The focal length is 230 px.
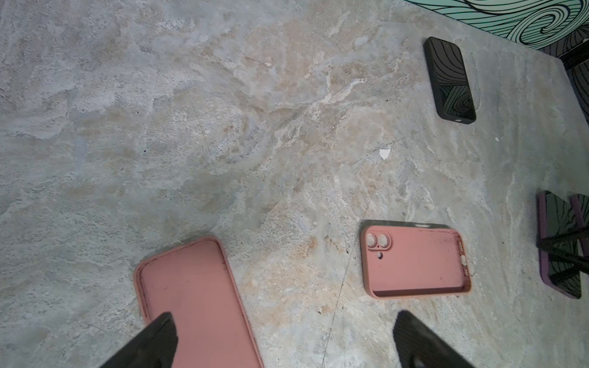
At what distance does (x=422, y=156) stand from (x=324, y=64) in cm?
18.9

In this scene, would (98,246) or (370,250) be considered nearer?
(98,246)

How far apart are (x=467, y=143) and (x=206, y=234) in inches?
16.33

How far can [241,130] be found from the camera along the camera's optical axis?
25.7 centimetres

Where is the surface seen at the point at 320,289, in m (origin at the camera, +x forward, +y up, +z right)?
(0.233, -0.103, 0.026)

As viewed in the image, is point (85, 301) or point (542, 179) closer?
point (85, 301)

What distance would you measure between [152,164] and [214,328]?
153 millimetres

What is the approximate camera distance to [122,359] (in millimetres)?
64

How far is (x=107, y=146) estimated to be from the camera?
0.677ft

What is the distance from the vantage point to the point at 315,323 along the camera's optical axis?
22.1 centimetres

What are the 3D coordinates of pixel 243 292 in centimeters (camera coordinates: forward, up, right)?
(20.8, -9.6, -4.9)

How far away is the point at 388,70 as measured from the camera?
0.37 meters

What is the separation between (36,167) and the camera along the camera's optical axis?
0.18 meters

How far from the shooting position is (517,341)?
29.6 centimetres

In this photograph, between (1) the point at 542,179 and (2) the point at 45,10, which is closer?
(2) the point at 45,10

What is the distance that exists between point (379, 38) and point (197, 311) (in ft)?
1.46

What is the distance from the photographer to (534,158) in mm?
431

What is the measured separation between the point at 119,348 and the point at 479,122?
56.4 cm

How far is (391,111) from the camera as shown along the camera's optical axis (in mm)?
347

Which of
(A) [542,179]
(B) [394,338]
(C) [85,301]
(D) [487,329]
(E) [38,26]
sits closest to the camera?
(B) [394,338]

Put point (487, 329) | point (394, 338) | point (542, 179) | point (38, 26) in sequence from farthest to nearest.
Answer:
point (542, 179)
point (487, 329)
point (38, 26)
point (394, 338)

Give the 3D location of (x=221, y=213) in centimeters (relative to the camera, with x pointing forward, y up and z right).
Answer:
(22.3, -2.8, -7.4)

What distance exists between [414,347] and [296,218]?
174 mm
